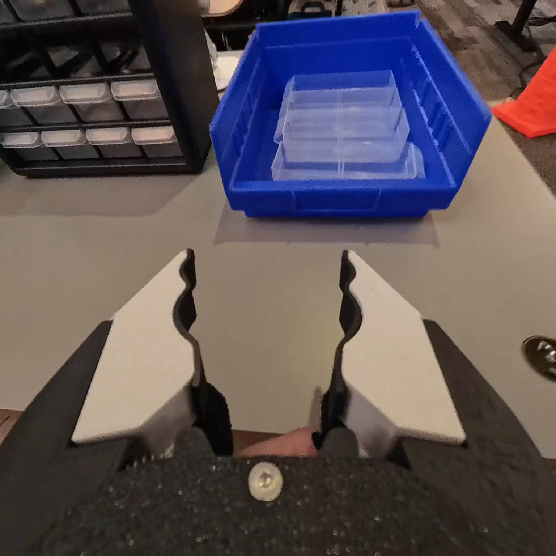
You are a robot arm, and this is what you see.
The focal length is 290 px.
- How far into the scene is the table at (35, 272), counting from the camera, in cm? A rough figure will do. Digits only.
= 30
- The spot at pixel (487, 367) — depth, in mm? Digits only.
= 209
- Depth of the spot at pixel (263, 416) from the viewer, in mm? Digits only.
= 199
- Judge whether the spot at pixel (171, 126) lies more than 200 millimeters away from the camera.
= Yes.
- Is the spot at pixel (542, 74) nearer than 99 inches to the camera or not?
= Yes.
